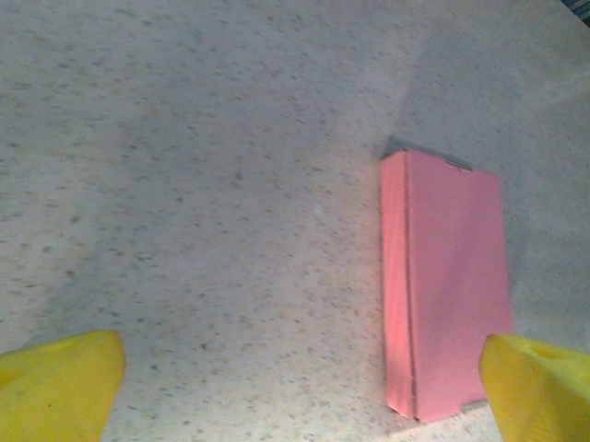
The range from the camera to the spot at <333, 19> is 29.5 cm.
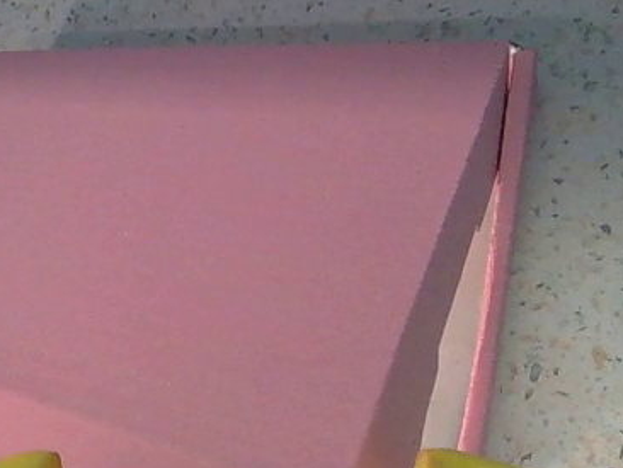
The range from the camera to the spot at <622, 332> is 18.8 cm.
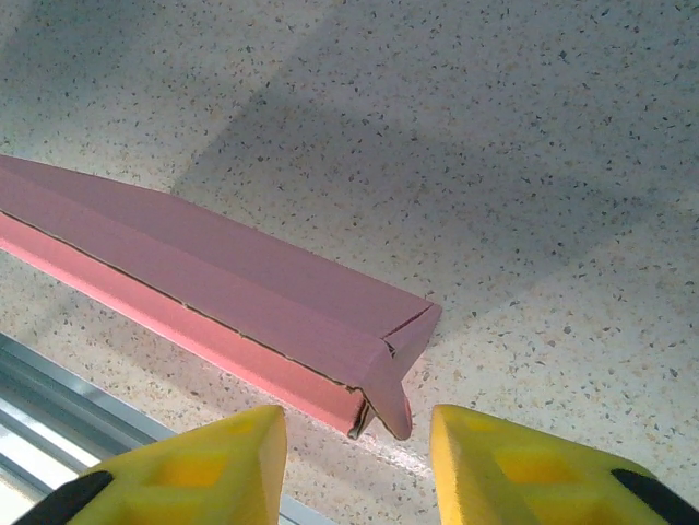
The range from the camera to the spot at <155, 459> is 6.7 cm.
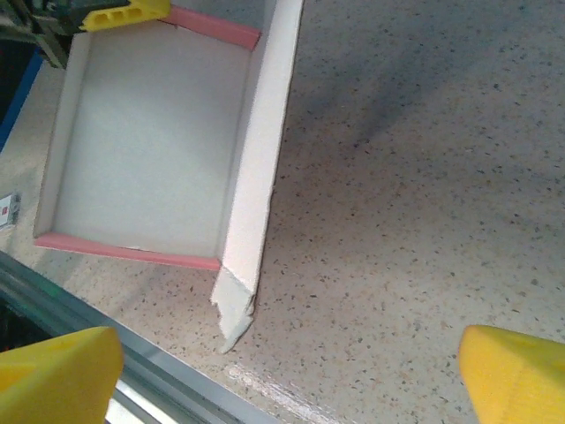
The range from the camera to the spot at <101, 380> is 8.5 cm.
